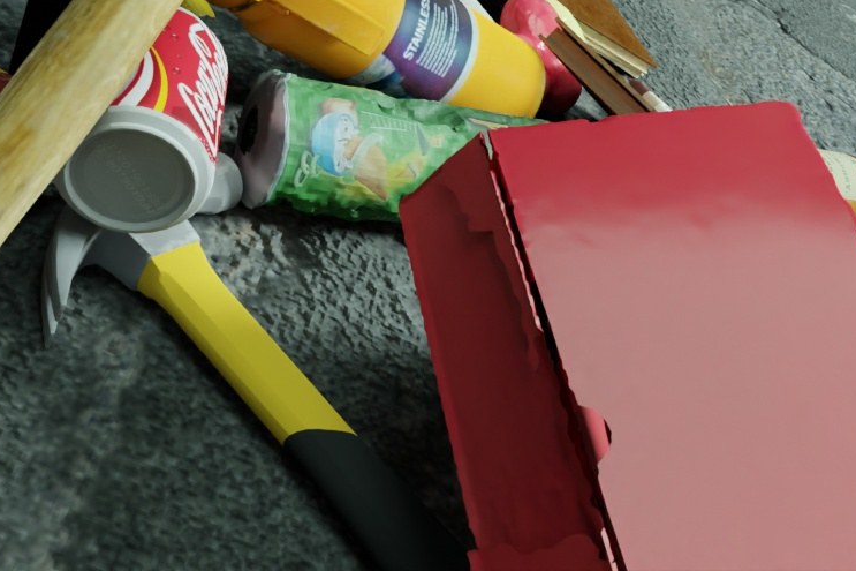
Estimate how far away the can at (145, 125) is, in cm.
45.8
